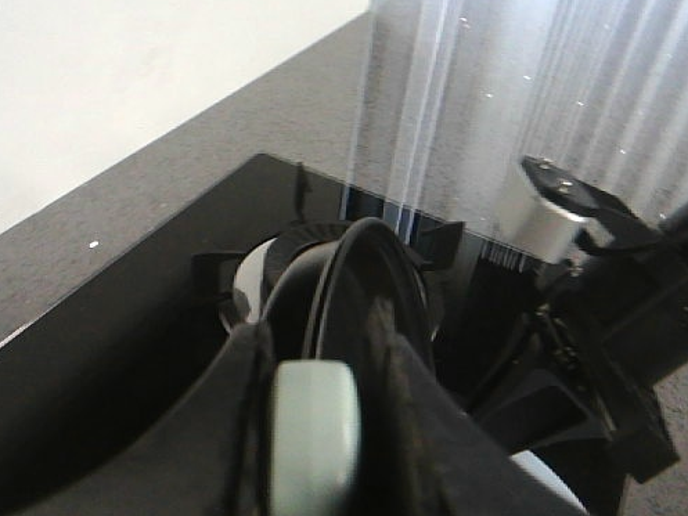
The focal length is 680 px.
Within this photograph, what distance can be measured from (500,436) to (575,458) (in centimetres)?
14.7

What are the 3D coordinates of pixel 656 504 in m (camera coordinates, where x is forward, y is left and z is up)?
(0.455, -0.201, -0.158)

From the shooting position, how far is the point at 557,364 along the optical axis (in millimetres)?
324

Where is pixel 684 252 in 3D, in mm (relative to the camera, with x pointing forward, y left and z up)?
(303, -148, 3)

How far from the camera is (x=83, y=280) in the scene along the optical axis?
1.793 feet

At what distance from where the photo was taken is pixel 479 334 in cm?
55.2

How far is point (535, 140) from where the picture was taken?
0.869 metres

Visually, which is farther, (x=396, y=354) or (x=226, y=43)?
(x=226, y=43)

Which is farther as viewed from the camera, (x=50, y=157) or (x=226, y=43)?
(x=226, y=43)

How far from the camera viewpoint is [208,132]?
75.2cm

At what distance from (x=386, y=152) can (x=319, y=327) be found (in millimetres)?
637

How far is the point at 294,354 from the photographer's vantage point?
0.143m

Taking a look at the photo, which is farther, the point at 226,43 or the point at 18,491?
the point at 226,43

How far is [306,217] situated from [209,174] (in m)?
0.117

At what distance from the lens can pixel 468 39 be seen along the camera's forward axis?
3.508 ft

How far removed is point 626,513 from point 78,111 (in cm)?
53.2

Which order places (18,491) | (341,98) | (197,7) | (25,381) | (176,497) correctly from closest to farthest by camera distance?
(176,497) → (18,491) → (25,381) → (197,7) → (341,98)

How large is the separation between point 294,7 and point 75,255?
0.477 m

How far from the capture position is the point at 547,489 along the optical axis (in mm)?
76

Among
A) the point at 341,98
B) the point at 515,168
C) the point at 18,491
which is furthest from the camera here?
the point at 341,98

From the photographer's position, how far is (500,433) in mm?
349

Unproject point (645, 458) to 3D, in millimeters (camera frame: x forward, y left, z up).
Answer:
(272, -116, -77)
